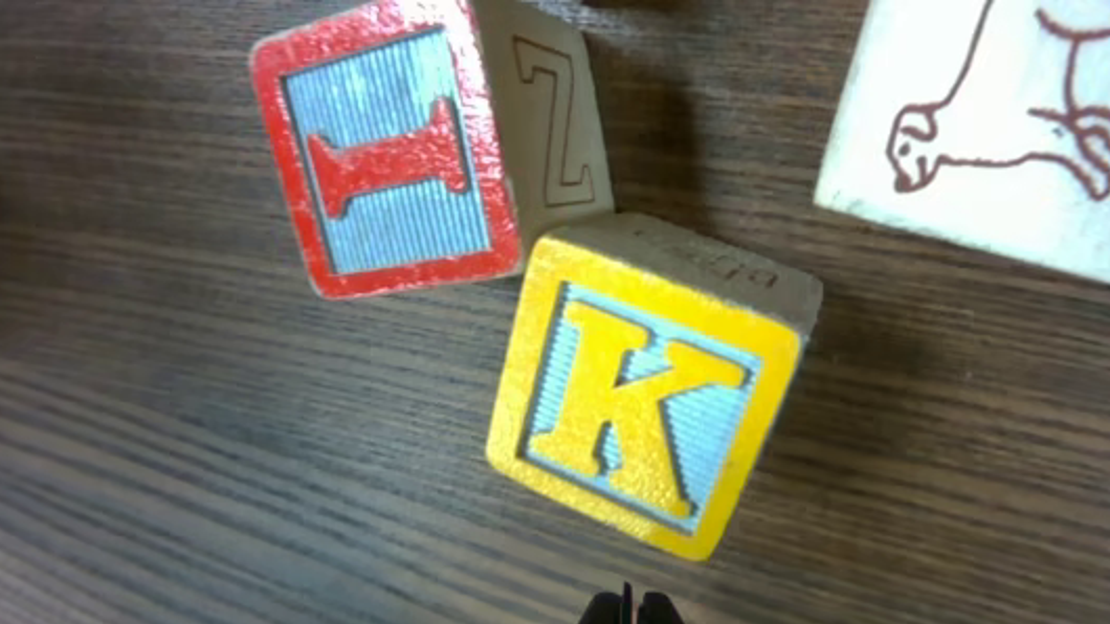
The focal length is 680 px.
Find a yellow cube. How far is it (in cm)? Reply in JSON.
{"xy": [664, 323], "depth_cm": 6.9}
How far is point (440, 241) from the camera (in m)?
0.07
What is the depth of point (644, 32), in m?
0.09
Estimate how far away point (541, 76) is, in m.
0.08
